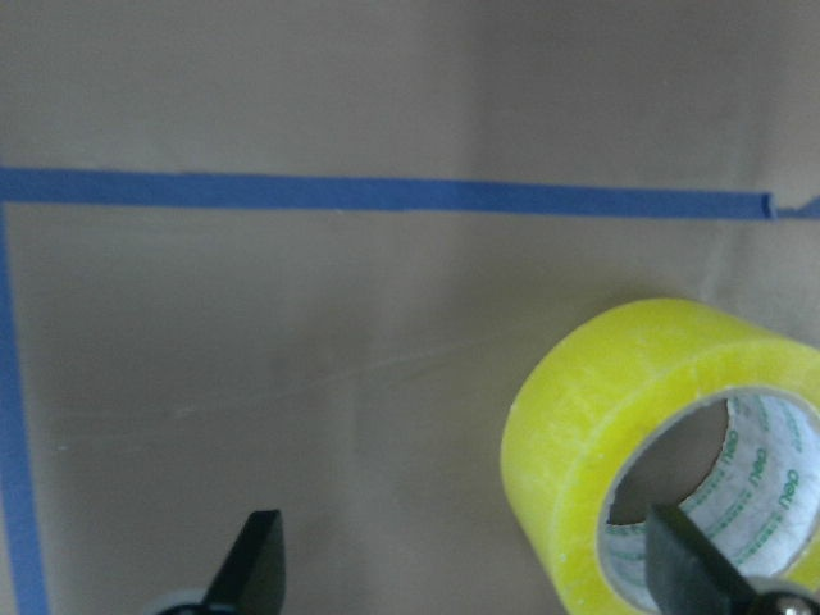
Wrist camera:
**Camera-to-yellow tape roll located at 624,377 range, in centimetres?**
Roughly 17.7 centimetres.

